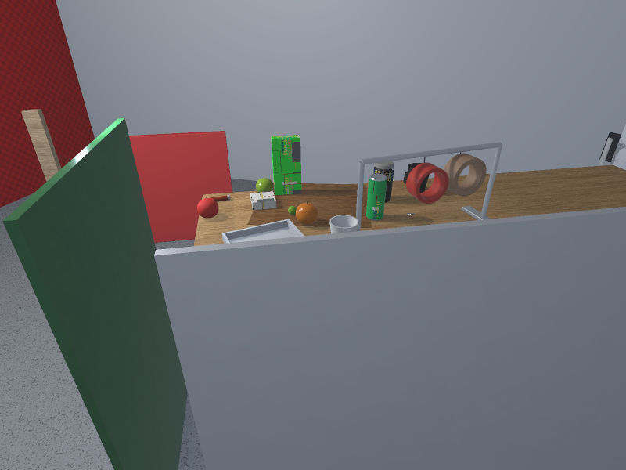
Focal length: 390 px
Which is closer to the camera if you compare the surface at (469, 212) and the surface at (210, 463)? surface at (210, 463)
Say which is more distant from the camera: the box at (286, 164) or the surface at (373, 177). box at (286, 164)
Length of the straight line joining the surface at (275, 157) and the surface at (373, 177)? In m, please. 0.35
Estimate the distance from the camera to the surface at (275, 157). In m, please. 1.28
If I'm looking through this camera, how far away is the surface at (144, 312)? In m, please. 1.23
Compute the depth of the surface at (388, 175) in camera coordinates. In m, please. 1.24
